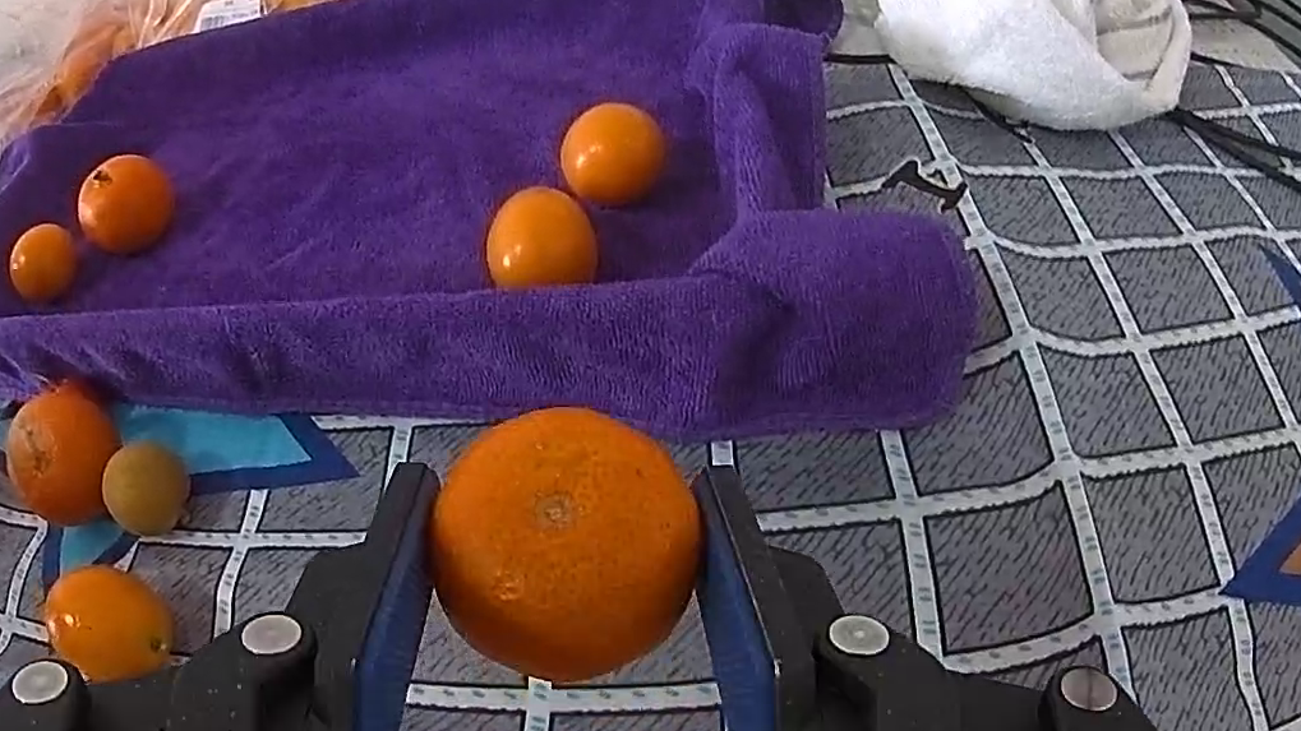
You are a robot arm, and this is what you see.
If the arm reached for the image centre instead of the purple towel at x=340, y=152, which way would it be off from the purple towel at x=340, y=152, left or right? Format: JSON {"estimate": "right"}
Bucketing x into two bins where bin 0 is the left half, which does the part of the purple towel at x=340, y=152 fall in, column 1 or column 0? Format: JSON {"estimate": "column 0"}
